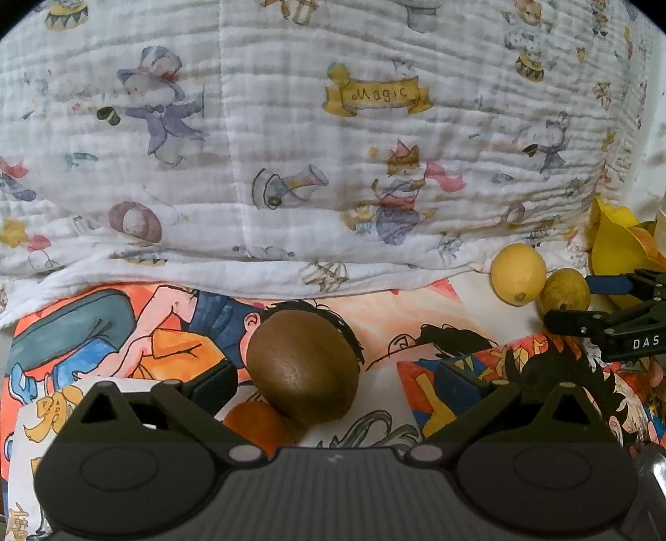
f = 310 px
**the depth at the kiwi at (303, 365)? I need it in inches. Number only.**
6

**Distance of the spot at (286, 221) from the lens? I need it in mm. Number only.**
196

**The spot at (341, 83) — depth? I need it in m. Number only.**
0.15

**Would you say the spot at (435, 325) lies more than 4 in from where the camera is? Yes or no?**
Yes

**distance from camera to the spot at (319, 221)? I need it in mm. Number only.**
201

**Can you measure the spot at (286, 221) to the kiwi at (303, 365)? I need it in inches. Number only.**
4

